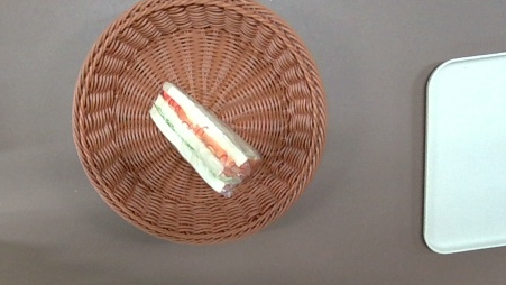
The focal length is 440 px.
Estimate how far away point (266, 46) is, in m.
0.504
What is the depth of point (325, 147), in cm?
57.4
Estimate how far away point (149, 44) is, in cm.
51.2
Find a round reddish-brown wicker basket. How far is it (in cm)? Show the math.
Pixel: (119, 54)
Opposite edges: (72, 115), (325, 115)
Span in pixels = 325 - 72 = 253 px
True span: about 29.1 cm
Distance = focal length * true span / span in pixels = 440 * 29.1 / 253 = 50.6 cm
